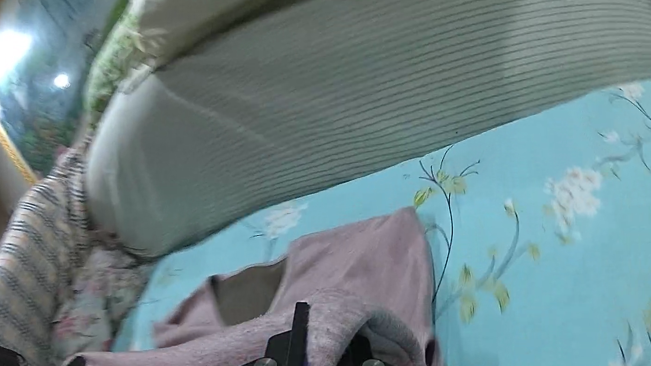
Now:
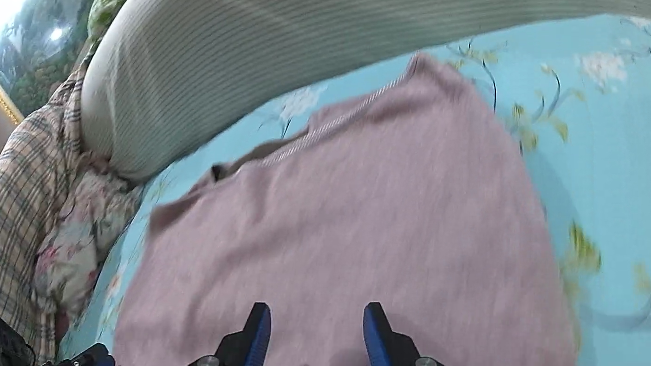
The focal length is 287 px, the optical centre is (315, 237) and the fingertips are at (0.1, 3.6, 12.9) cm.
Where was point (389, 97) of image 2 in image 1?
[354, 244]
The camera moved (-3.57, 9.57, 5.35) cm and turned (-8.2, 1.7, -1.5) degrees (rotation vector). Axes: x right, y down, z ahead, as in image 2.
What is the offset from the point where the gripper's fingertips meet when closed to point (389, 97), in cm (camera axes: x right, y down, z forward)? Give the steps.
In image 1: (354, 244)
Lens distortion: too large to triangulate
Depth ≈ 23.7 cm
Right of the camera ≈ 6.9 cm
Down from the camera ≈ -12.9 cm
From the fingertips = (right, down, depth) − fingertips = (6.9, -12.9, 23.7) − (0.1, 3.6, 12.9) = (6.8, -16.5, 10.8) cm
Is that point where the fingertips would close? no
